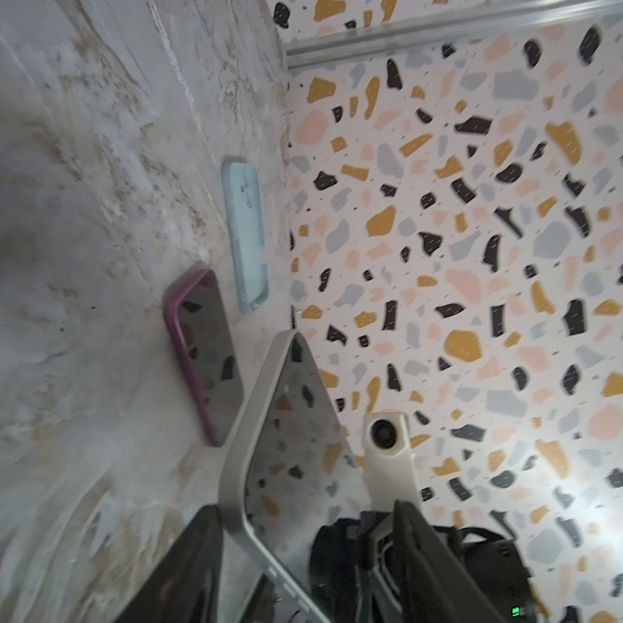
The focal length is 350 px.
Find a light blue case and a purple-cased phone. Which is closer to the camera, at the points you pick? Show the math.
Light blue case: pixel (242, 198), depth ≈ 36.9 cm
Purple-cased phone: pixel (194, 310), depth ≈ 27.5 cm
Depths: 27.5 < 36.9
Closer to the camera: purple-cased phone
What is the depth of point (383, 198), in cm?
62.3
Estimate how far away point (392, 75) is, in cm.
60.0
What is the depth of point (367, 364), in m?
0.650
